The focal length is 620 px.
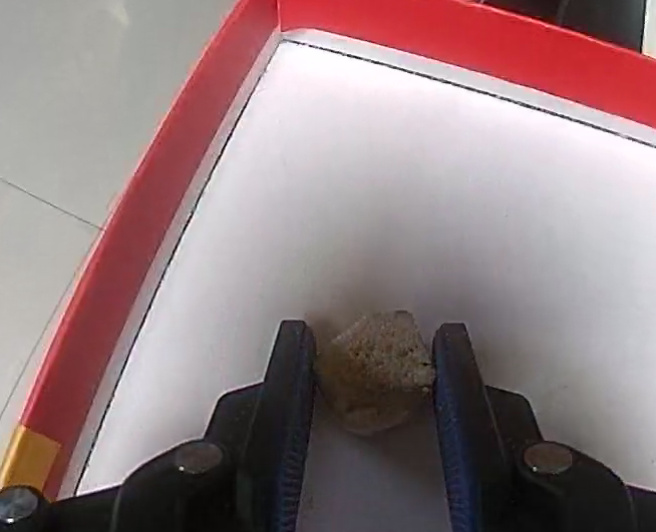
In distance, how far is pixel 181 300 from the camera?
0.14 metres

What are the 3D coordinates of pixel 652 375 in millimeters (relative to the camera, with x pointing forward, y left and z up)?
(128, -74, -27)

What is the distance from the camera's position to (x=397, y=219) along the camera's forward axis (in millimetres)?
144

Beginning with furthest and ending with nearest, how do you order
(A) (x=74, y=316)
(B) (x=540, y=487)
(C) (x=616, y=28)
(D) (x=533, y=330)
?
(C) (x=616, y=28), (D) (x=533, y=330), (A) (x=74, y=316), (B) (x=540, y=487)

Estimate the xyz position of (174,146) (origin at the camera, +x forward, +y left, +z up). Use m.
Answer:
(0.128, 0.033, 0.025)

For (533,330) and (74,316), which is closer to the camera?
(74,316)

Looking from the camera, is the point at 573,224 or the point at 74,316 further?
the point at 573,224

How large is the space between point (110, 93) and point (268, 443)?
47.53 inches

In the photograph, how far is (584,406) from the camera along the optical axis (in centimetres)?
12.6

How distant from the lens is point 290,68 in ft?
0.52

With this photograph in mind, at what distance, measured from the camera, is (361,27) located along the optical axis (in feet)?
0.50

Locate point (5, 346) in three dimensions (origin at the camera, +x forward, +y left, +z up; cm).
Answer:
(97.8, 56.4, -15.5)

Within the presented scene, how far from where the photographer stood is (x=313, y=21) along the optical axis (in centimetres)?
15.3

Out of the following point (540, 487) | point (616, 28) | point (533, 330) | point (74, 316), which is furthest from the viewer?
point (616, 28)

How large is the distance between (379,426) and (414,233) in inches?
1.81

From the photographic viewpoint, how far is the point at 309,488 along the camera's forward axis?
0.12 meters

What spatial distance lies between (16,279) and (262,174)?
103.3cm

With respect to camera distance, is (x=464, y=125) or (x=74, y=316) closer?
(x=74, y=316)

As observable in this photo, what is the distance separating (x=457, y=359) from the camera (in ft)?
0.35

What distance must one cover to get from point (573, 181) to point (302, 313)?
0.07 metres

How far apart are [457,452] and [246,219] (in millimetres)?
79

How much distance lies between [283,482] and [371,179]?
8.4 cm

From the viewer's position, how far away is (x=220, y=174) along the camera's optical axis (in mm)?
148
